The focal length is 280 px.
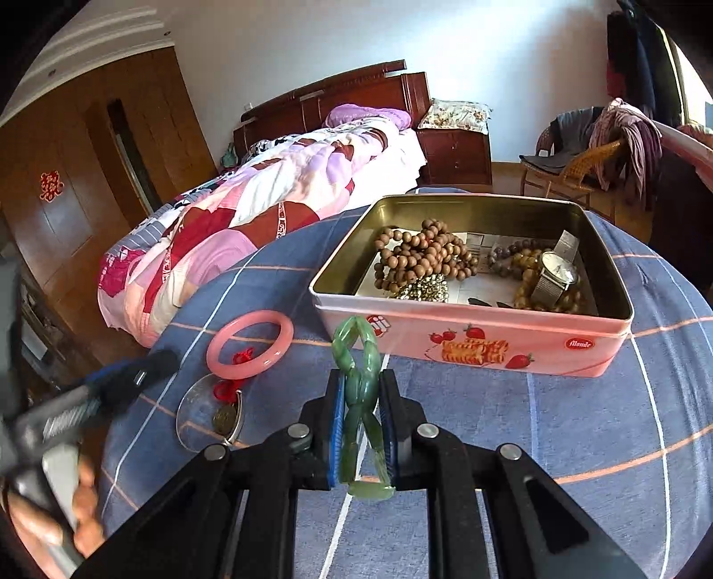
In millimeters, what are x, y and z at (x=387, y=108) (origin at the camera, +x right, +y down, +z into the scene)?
(213, -1481, 1645)

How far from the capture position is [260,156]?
3.791ft

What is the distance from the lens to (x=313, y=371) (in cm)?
17.7

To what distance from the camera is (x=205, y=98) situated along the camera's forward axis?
213.0 cm

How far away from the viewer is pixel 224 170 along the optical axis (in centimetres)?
252.2

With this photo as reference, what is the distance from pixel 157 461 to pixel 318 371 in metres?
0.147

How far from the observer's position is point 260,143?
1867 millimetres

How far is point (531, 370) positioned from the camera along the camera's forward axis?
0.131 m

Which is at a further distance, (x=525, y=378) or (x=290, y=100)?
(x=290, y=100)

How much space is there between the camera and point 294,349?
0.194 metres

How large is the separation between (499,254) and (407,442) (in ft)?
0.613

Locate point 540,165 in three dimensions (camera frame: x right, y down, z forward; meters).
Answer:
(0.749, -0.582, 0.835)

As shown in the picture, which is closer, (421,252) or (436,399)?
(436,399)

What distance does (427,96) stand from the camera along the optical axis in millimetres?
1498

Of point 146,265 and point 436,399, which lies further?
point 146,265

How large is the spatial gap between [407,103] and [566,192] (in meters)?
1.322

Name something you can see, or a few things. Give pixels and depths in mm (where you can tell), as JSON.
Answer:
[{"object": "clothes-draped wicker chair", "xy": [578, 173]}, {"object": "unmade bed", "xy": [250, 214]}, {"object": "wooden nightstand", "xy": [455, 152], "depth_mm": 1613}]

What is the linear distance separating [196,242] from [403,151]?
124.8 cm
